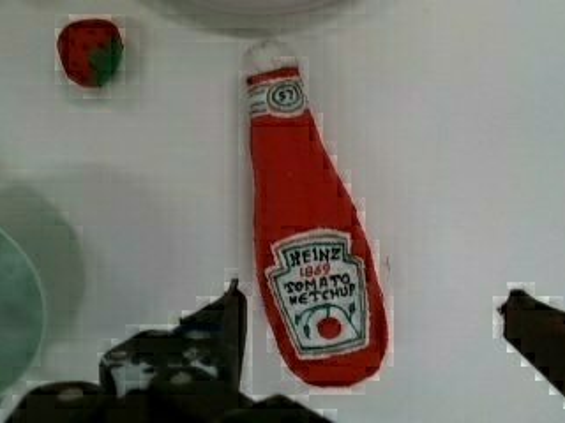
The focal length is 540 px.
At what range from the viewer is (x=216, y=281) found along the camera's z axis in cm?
34.7

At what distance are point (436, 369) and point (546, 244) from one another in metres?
0.107

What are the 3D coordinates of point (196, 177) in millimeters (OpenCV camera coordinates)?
(-56, -23, 356)

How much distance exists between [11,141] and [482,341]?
0.327 metres

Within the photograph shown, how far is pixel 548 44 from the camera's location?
368 mm

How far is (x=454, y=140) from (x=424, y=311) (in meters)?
0.113

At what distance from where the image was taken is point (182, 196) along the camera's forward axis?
1.161 feet

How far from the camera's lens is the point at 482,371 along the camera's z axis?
0.344 meters

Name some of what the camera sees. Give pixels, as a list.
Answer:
- Ketchup [316, 244]

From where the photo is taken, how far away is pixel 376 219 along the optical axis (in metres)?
0.352

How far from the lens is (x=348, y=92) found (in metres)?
0.361

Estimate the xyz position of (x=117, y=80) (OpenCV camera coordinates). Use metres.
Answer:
(-0.109, -0.087, 0.357)

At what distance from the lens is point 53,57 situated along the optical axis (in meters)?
0.355

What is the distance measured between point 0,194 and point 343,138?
22.4 centimetres

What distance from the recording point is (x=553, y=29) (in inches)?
14.54
